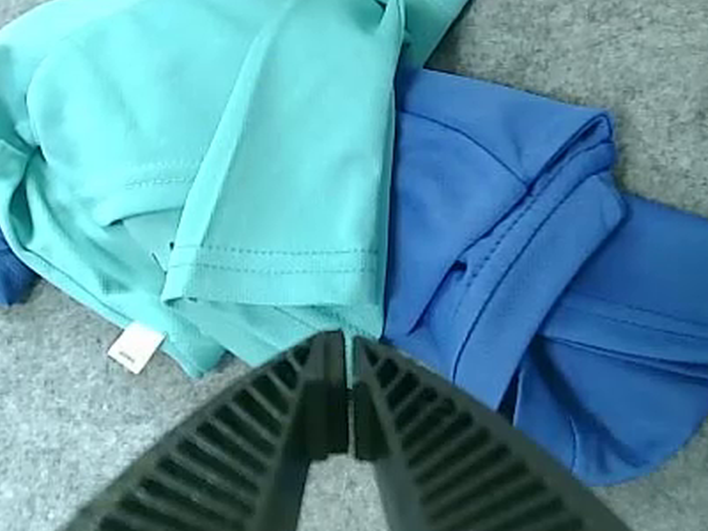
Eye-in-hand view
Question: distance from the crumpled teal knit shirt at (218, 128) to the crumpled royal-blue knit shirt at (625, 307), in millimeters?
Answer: 144

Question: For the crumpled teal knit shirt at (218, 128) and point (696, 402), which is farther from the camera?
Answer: crumpled teal knit shirt at (218, 128)

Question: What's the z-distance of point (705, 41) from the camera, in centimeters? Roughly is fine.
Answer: 27

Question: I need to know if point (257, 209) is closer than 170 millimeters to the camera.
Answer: Nope.

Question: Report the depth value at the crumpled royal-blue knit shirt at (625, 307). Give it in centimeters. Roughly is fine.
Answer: 24

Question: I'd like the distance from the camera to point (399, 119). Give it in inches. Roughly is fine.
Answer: 11

